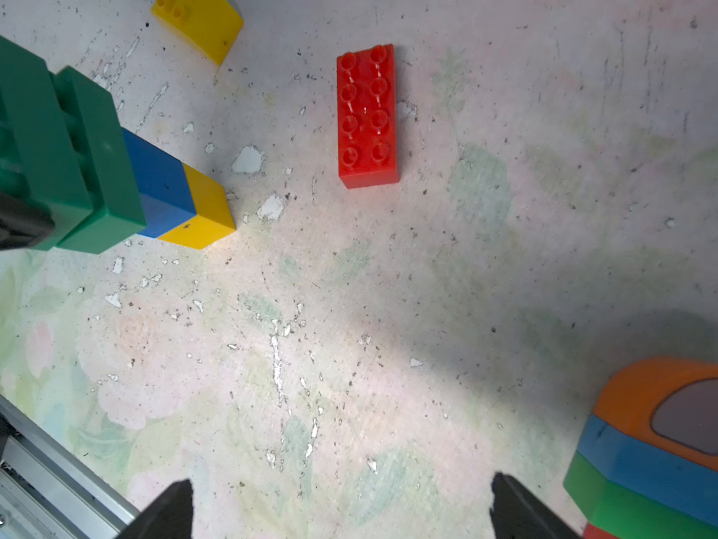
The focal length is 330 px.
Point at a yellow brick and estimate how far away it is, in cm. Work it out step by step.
Location: (198, 233)
Endpoints: (192, 247), (214, 181)
Apparent size = √((214 - 192)² + (247 - 181)²) = 70 px
Actual size ≈ 4.2 cm
Depth = focal length × actual size / apparent size = 330 × 4.2 / 70 = 19.8 cm
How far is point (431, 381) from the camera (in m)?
0.19
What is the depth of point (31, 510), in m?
0.27
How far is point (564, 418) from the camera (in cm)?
16.8
